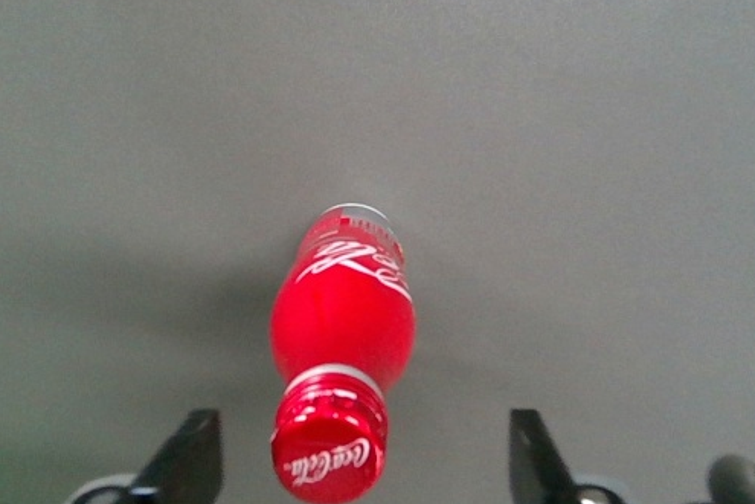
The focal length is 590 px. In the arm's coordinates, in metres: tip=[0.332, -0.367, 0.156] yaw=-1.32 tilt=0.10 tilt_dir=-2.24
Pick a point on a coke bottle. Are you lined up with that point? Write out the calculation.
Coke bottle: pixel (342, 333)
Spot straight below the gripper: (357, 427)
Error right in the image ≈ -0.004 m
Error up in the image ≈ 0.022 m
Image right, in the arm's axes = (cos(yaw), sin(yaw)) = (cos(-1.32), sin(-1.32)) = (0.248, -0.969)
Image up, in the arm's axes = (-sin(yaw), cos(yaw)) = (0.969, 0.248)
Move = error right * image right + error up * image up = -0.004 * (0.248, -0.969) + 0.022 * (0.969, 0.248) = (0.020, 0.009) m
New position = tip + move = (0.332, -0.367) + (0.020, 0.009) = (0.352, -0.358) m
Distance to move = sqrt(0.020^2 + 0.009^2) = 0.022 m
Lined up (within 0.02 m)? 0.022 >= 0.02, so no
